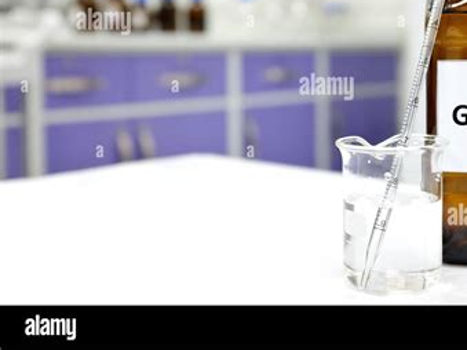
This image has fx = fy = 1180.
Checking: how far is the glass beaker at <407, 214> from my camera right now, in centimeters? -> 52 centimetres
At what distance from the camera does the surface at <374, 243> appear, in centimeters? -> 52 centimetres
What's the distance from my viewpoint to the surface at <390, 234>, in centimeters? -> 52 centimetres
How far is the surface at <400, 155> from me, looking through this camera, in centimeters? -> 52 centimetres
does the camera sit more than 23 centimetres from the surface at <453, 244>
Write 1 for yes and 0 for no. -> 1
